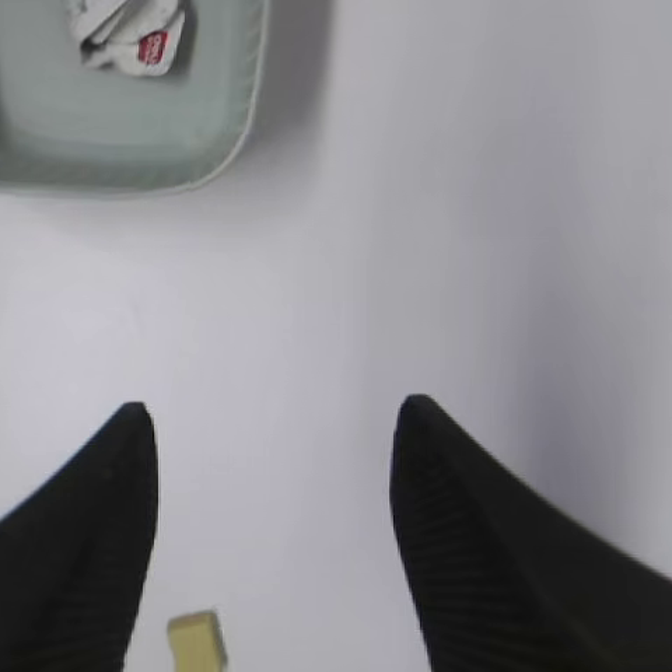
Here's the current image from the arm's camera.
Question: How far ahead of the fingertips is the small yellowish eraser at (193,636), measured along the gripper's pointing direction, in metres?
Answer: Roughly 0.141 m.

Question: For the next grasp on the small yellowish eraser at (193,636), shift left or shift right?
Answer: Left, I think.

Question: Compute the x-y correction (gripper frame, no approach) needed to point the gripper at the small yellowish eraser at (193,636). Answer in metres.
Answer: Shift 0.038 m left and 0.209 m down.

